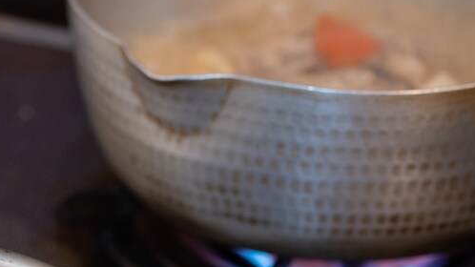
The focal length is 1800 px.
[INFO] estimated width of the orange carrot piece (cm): 2.3
